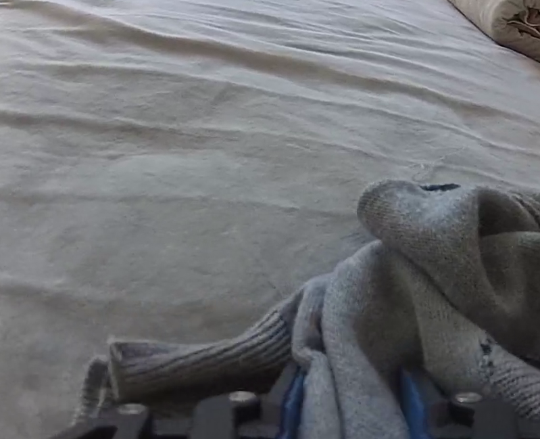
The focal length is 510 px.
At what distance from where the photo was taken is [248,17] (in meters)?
0.438

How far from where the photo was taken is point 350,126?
31.1 cm

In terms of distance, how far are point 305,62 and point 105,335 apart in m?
0.283

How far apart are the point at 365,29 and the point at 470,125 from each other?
199mm

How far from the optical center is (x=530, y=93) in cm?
51.4

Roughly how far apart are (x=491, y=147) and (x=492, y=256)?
0.249 metres

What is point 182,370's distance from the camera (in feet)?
0.448

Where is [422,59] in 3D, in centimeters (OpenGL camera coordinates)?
(14.9, 16.4, -47.7)

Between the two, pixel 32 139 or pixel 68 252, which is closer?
pixel 68 252

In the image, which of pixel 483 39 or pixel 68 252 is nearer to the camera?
pixel 68 252

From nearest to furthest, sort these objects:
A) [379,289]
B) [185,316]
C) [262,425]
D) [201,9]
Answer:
[262,425] → [379,289] → [185,316] → [201,9]

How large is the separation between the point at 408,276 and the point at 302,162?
13.0 centimetres

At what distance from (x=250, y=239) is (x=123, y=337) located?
6.9 centimetres

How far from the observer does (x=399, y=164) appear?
29.0cm

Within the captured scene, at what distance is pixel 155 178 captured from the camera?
22.3cm

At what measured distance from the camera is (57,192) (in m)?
0.201

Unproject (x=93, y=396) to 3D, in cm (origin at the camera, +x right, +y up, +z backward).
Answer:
(-5.2, -4.9, -13.3)

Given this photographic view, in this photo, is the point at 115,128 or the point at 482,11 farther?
the point at 482,11

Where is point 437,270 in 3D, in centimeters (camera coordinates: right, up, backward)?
(4.6, -1.4, -13.4)

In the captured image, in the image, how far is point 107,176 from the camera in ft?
0.711

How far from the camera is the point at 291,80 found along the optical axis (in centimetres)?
34.4

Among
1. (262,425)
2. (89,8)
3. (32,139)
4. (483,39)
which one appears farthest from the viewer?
(483,39)

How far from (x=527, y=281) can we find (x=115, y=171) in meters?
0.173
